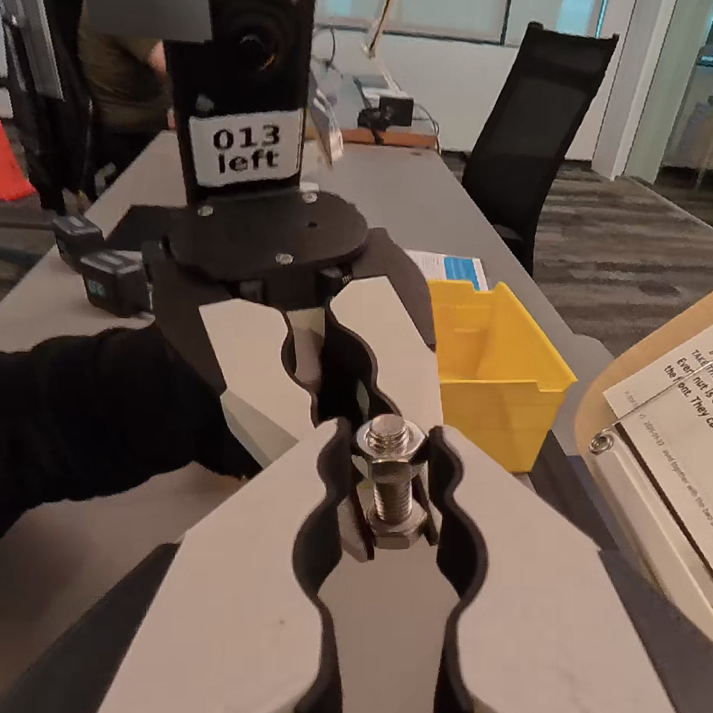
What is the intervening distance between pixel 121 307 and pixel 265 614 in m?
0.773

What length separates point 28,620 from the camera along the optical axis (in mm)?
368

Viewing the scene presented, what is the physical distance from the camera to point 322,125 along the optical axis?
1.198 metres

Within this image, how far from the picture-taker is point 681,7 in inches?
181.71

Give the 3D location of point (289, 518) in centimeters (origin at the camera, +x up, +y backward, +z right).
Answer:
(-2.8, -9.7, -1.1)

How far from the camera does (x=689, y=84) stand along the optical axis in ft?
15.718

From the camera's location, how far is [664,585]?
0.643 feet

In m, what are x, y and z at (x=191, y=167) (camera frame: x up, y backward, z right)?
(0.063, -0.240, -0.058)

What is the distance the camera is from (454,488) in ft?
0.349

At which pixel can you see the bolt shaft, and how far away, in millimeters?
(391, 502), 145 millimeters

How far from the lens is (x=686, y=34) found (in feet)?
15.267

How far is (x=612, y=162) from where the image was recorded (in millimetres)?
4959

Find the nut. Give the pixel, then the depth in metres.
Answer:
[387,455], 0.136 metres
